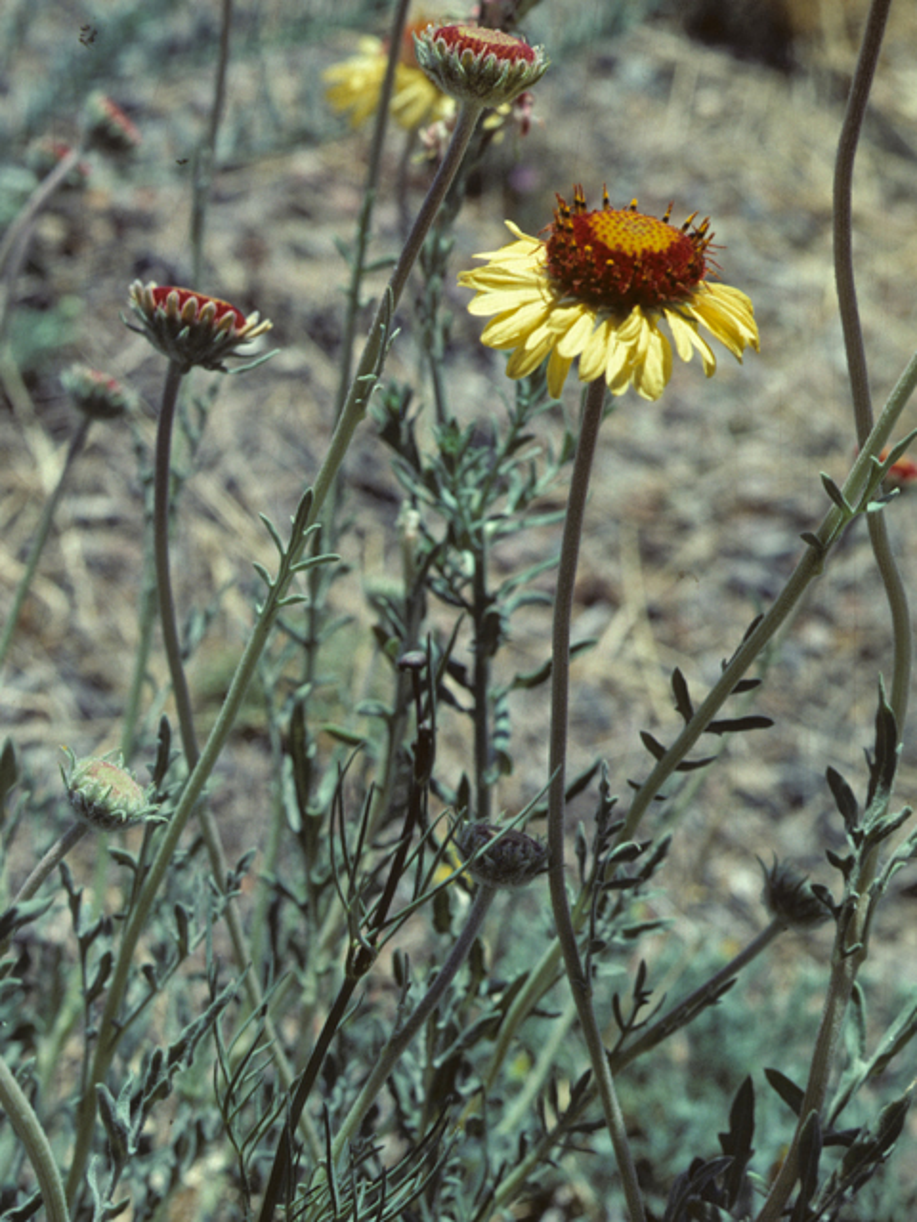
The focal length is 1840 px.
Going by longest dimension, the larger of the yellow blanketflower near (608, 298) and the unopened bud with red tips near (191, 325) is the yellow blanketflower.
The maximum extent of the red disc floret near (623, 256) is roughly 2.5 cm.
A straight line from the slender green stem near (258, 642) to the yellow blanketflower near (608, 298) would be 7.5 cm long.
The range from the camera to the slender green stem near (258, 642) is 27.7 cm.
